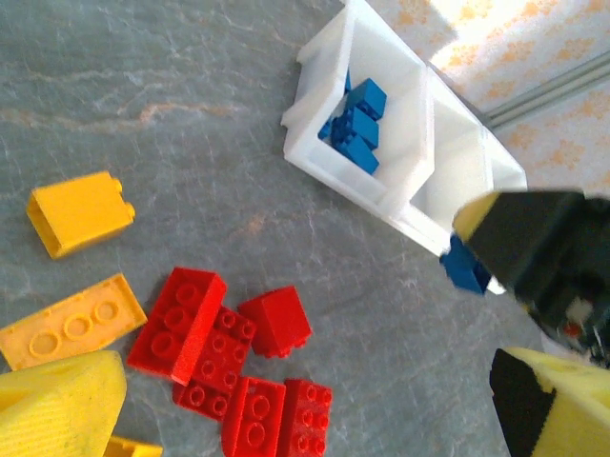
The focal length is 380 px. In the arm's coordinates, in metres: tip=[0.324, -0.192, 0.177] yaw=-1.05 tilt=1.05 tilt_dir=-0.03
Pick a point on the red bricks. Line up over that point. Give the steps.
Red bricks: pixel (229, 352)
Spot straight below the gripper: (110, 375)
Gap right in the picture ~ 0.062 m
Gap up in the picture ~ 0.014 m
Picture right, in the arm's axes = (cos(yaw), sin(yaw)) = (cos(-1.05), sin(-1.05)) = (0.498, -0.867)
Picture up, in the arm's axes = (-sin(yaw), cos(yaw)) = (0.867, 0.498)
Move = gap right * picture right + gap up * picture up = 0.062 * (0.498, -0.867) + 0.014 * (0.867, 0.498) = (0.043, -0.047) m
Goal = tip + move = (0.324, -0.192) + (0.043, -0.047) = (0.367, -0.239) m
Distance to move = sqrt(0.043**2 + (-0.047)**2) = 0.064 m
Lined up to begin with (within 0.02 m)? 0.064 >= 0.02, so no
